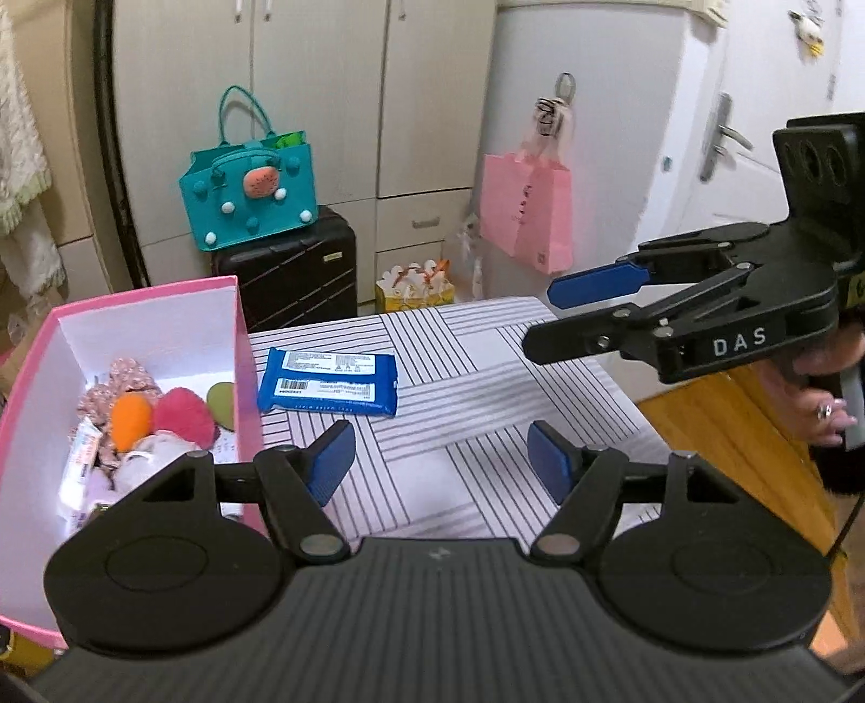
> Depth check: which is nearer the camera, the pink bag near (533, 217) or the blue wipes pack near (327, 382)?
blue wipes pack
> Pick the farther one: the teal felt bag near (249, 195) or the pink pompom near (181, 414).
teal felt bag
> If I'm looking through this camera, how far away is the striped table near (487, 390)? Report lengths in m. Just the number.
0.389
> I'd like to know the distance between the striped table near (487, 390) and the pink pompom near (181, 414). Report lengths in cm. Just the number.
27.9
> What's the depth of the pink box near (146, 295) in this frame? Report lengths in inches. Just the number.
11.0
